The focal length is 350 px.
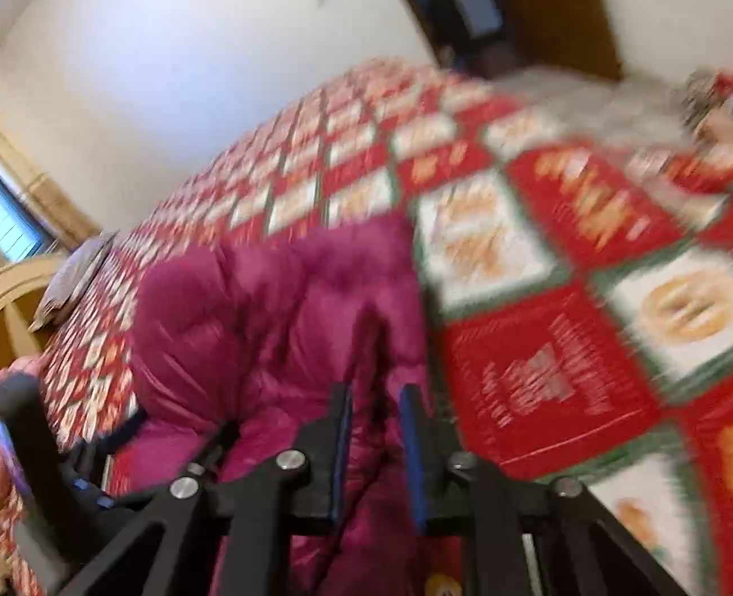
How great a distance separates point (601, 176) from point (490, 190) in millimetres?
98

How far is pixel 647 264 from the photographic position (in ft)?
0.521

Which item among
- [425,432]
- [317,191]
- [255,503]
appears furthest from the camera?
[317,191]

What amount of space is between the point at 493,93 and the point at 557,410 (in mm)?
454

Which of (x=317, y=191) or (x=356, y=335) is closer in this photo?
(x=356, y=335)

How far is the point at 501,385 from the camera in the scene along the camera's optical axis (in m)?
0.164

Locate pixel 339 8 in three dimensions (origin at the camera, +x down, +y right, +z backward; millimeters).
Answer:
(-1758, -165, -1566)

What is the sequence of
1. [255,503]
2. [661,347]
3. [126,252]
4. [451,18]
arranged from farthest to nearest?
1. [451,18]
2. [126,252]
3. [661,347]
4. [255,503]

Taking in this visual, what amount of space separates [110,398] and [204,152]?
202.7 centimetres

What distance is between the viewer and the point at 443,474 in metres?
0.073

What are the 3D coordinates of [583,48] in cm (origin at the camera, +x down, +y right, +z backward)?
(-155.6, 133.0, -142.0)

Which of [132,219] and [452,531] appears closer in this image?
[452,531]

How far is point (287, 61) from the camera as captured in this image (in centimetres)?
173.7

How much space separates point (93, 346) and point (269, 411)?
709 mm

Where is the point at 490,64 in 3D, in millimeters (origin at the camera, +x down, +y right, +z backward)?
(-2051, 1072, -2411)

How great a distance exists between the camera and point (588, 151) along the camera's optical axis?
24.6 cm

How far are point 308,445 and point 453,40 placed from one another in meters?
3.975

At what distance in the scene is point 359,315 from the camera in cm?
16.9

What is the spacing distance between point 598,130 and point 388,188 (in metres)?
1.502

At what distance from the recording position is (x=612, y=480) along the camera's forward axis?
0.105 meters

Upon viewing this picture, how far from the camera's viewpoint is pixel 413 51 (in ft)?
5.965

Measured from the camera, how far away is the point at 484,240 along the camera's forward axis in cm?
23.9

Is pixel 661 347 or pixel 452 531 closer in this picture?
pixel 452 531
